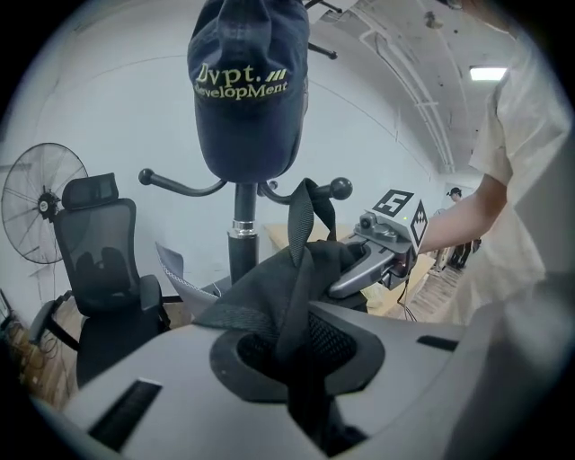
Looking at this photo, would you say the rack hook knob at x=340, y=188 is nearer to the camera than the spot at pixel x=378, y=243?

Yes

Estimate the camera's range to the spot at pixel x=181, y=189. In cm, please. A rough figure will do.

Approximately 14 cm

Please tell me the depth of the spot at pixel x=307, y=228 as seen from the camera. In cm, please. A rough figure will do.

Approximately 13 cm

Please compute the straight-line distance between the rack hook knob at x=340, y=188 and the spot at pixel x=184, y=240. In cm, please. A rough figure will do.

Approximately 120 cm

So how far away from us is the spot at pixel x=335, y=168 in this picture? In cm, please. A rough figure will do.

Approximately 129 cm

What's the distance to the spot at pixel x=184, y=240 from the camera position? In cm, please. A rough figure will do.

Approximately 93 cm

